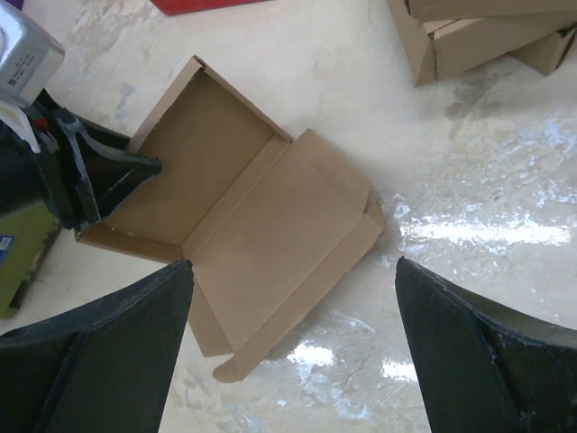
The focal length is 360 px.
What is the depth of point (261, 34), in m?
0.439
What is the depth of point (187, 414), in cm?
41.0
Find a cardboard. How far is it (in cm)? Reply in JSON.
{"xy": [273, 216], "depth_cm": 38.9}
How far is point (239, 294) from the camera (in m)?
0.393
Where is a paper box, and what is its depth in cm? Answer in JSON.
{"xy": [544, 54], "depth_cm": 28.8}
